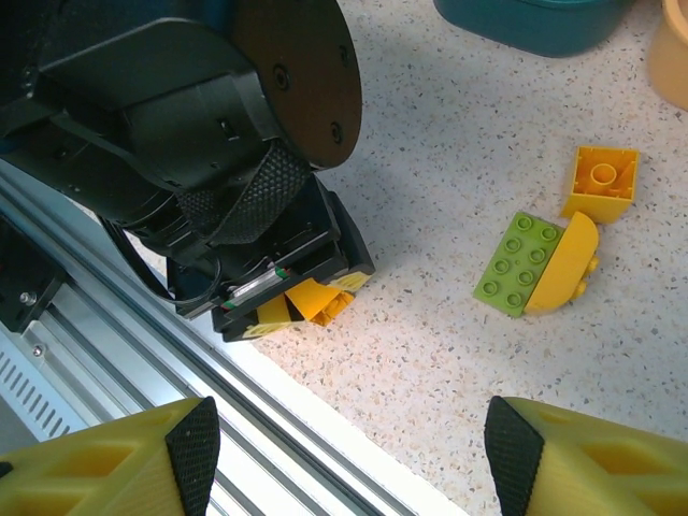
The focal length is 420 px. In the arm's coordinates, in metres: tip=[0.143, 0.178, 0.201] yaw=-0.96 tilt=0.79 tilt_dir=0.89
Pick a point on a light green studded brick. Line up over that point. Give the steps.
Light green studded brick: at (531, 239)
Spot straight below the gripper: (433, 399)
Gap right in the image ≈ 0.070 m
Gap up in the image ≈ 0.097 m
Image right, in the arm's axes = (cos(yaw), sin(yaw)) = (cos(-0.96), sin(-0.96)) = (0.574, -0.819)
Image up, in the arm's axes = (-sin(yaw), cos(yaw)) = (0.819, 0.574)
Move = gap right × image right + gap up × image up = 0.070 × (0.574, -0.819) + 0.097 × (0.819, 0.574) = (0.120, -0.002) m
New position = tip + move = (0.143, 0.178) + (0.120, -0.002) = (0.263, 0.176) m
Distance to move = √(0.120² + (-0.002)²) = 0.120 m
Already lined up (within 0.02 m)? 0.120 ≥ 0.02, so no
